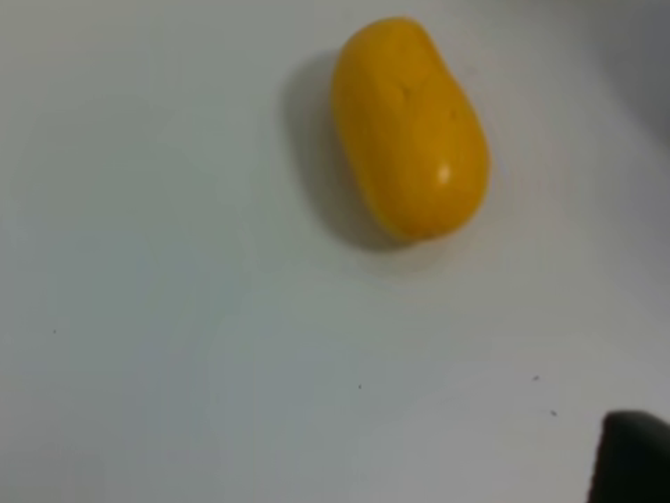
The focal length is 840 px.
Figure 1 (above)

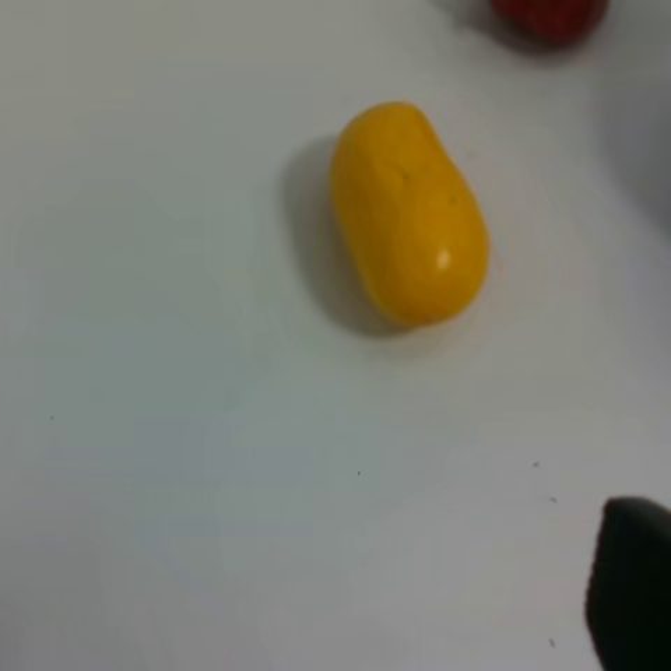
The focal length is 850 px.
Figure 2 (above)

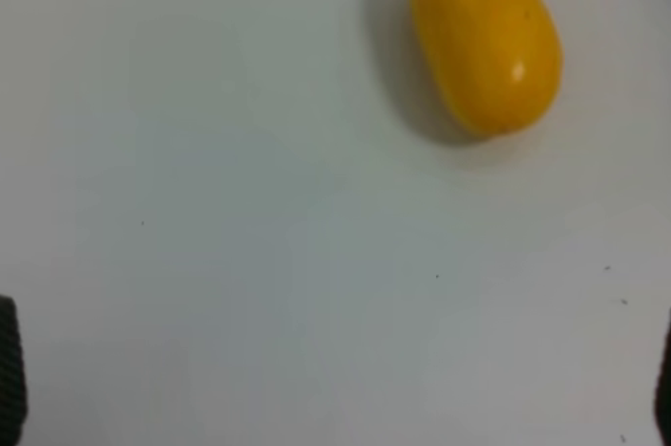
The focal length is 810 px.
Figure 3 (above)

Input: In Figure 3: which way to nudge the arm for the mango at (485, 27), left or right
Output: Right.
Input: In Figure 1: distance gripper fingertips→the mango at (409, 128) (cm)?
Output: 26.0 cm.
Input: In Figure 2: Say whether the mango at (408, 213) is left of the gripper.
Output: No.
